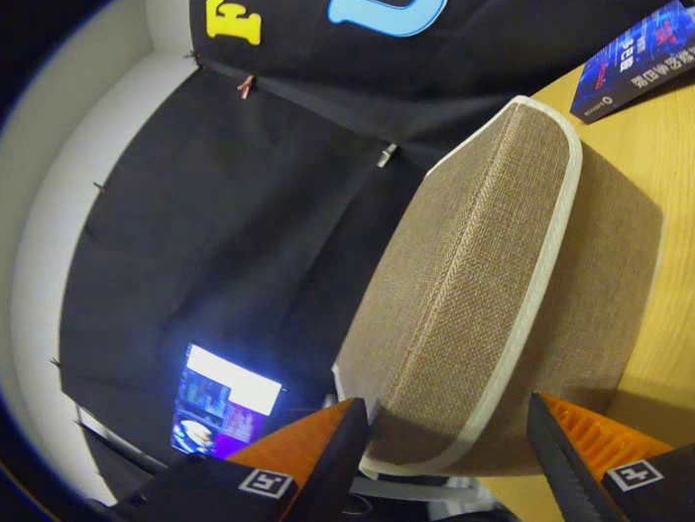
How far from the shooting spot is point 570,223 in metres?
0.16

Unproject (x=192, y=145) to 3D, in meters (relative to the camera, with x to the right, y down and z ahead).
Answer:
(-0.649, -0.502, 1.108)

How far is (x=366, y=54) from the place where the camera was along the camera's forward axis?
0.80 meters

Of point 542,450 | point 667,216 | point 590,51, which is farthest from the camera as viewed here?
point 590,51

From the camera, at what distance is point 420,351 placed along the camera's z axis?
0.450 feet

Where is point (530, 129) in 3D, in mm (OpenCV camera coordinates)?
(98, -89, 150)

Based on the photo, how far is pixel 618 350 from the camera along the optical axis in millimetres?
162

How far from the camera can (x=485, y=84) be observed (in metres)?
0.73

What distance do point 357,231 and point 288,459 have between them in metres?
1.04

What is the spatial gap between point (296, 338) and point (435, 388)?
1.00 metres

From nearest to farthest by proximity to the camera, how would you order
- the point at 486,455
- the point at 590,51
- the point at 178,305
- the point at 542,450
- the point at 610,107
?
the point at 542,450
the point at 486,455
the point at 610,107
the point at 590,51
the point at 178,305

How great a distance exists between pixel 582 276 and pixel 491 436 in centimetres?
12.4

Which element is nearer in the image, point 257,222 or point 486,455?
point 486,455

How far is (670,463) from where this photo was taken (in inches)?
1.40

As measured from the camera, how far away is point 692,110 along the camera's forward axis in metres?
0.16

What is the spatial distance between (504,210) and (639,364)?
17.5cm

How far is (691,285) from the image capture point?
13.3 centimetres

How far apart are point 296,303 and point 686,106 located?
1.12m

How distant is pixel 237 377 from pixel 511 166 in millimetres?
1087

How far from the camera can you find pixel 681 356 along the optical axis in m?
0.12

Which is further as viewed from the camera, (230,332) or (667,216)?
(230,332)

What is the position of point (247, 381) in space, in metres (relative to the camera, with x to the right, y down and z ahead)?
(-0.364, 0.443, 0.996)

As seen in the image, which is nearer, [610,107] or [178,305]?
[610,107]
